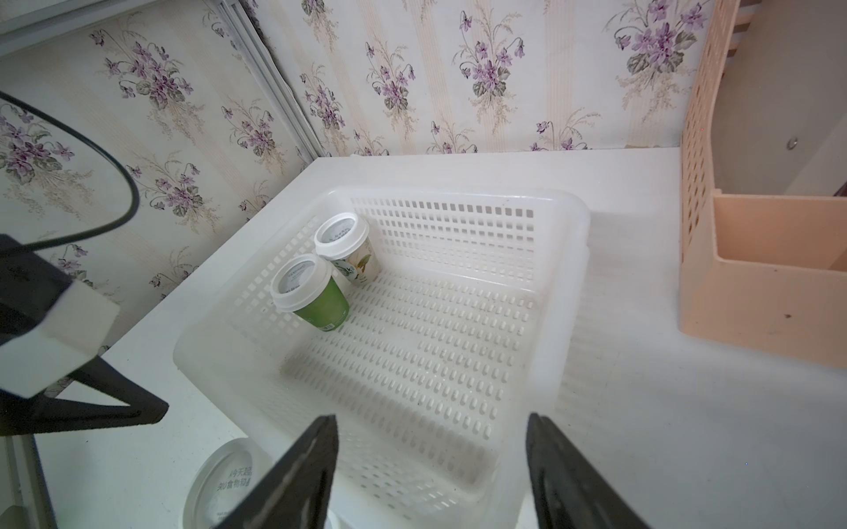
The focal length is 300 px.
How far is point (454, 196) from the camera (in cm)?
32.4
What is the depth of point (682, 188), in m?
0.360
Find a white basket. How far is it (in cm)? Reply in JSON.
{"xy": [442, 359], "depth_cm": 31.2}
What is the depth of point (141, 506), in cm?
31.6
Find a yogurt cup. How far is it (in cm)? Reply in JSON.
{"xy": [342, 245], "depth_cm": 36.9}
